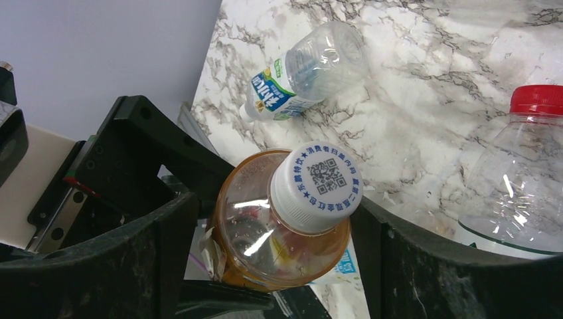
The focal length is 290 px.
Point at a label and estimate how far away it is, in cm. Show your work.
Location: (278, 102)
Endpoints: (263, 71), (297, 115)
Apparent size = √((297 - 263)² + (115 - 71)²) = 56 px
Physical size ≈ 7.0 cm
Distance from the camera = focal length × physical size / apparent size = 290 × 7.0 / 56 = 36.2 cm
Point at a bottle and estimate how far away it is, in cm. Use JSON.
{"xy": [323, 64], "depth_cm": 29.0}
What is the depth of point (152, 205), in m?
0.189
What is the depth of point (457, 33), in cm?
25.4
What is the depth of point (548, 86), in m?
0.179
